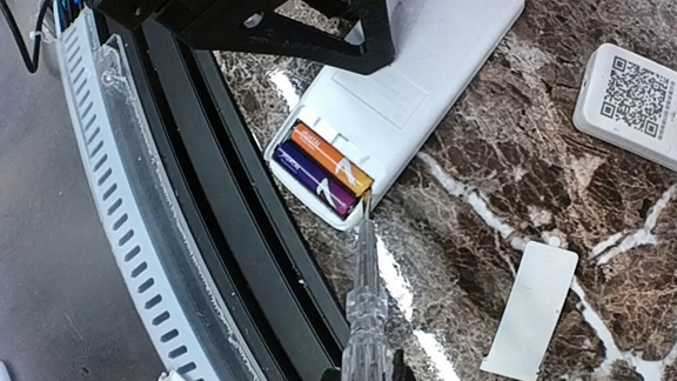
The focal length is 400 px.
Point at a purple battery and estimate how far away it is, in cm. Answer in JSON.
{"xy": [288, 154], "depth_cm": 17.1}
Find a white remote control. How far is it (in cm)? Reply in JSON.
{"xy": [636, 102], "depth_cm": 12.8}
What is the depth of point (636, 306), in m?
0.143
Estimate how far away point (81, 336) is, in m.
0.231
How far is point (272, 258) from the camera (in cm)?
19.1
